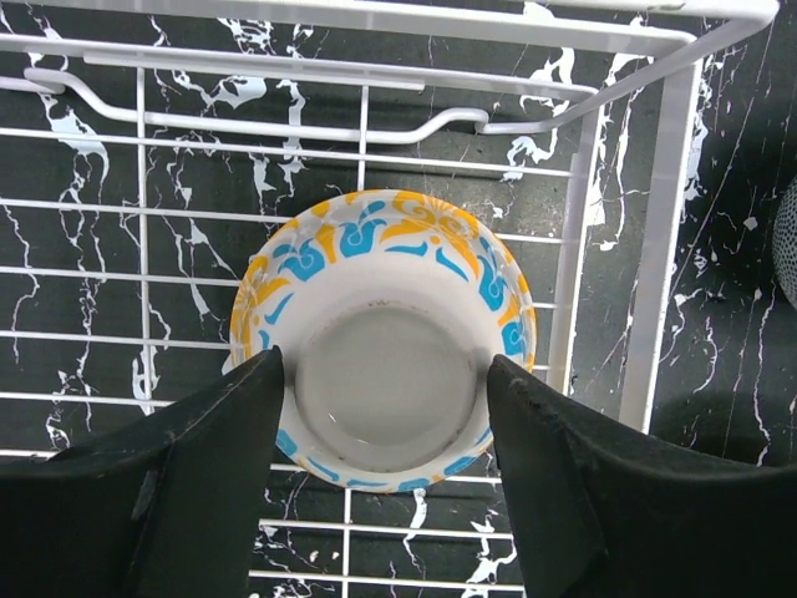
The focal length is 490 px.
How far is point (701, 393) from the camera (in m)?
0.251
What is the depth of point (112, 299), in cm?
23.8
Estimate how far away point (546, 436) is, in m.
0.091
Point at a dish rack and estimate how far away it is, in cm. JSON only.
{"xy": [676, 52], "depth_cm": 12.0}
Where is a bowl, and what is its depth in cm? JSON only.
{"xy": [389, 298], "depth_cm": 13.1}
